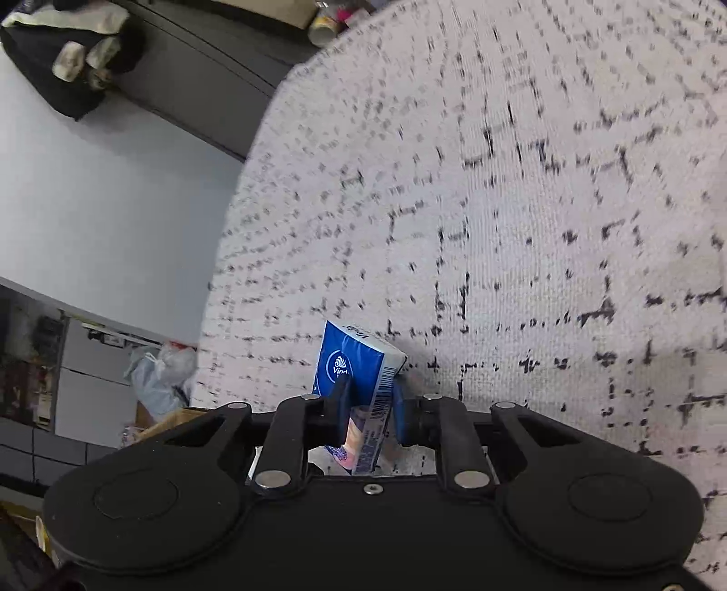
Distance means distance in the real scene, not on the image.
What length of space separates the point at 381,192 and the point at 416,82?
13.0 centimetres

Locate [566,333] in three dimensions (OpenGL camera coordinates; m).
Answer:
(0.088, -0.015, -0.136)

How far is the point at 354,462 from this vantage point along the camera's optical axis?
0.450 feet

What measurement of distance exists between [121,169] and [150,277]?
1.583 ft

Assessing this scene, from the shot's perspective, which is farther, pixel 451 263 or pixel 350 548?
pixel 451 263

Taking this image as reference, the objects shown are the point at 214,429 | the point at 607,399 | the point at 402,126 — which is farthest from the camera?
the point at 402,126

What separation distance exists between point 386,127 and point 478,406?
244 mm

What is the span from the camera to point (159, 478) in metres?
0.049

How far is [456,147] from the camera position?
0.705 ft

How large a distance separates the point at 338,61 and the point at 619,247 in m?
0.465

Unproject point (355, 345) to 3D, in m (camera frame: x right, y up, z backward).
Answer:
(-0.008, -0.020, -0.148)

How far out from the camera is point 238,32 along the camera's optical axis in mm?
520

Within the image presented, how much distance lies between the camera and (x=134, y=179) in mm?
1085

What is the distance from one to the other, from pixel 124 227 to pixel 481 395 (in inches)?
55.40

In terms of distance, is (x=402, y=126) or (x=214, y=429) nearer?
(x=214, y=429)

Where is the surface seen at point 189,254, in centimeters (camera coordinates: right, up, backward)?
(-77.9, 19.2, -128.1)

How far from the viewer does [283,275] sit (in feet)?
1.060

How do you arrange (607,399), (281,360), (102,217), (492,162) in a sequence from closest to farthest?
(607,399) → (492,162) → (281,360) → (102,217)

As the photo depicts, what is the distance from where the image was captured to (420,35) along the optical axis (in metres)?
0.299

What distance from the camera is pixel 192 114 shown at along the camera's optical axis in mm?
1191

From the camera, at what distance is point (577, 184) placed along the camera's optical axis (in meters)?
0.148

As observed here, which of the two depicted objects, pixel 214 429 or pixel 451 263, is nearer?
pixel 214 429

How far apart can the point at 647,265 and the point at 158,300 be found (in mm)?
1427
